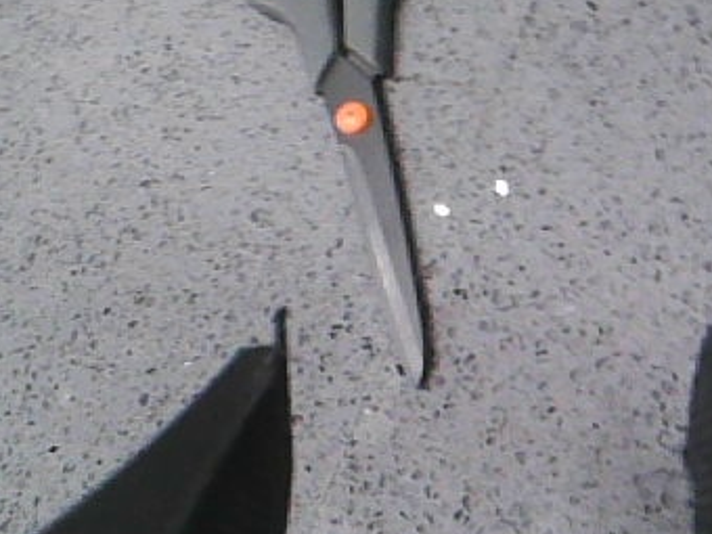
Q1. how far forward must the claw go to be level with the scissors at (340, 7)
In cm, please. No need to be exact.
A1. Approx. 21 cm.

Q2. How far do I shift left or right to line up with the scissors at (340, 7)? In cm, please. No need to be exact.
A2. Estimate: 5 cm left.

